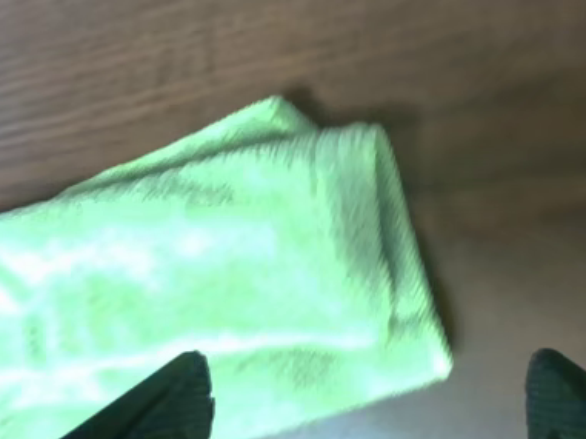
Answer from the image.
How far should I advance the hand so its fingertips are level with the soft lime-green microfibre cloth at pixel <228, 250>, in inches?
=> 3.1 in ahead.
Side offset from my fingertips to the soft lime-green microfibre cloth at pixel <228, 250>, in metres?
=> It's 0.047 m to the left.
